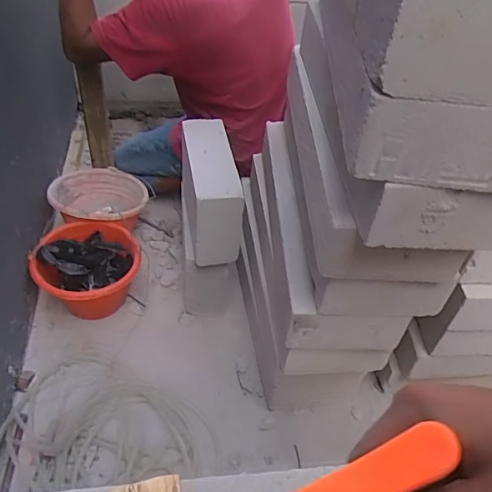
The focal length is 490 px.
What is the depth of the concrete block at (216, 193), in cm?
113.5
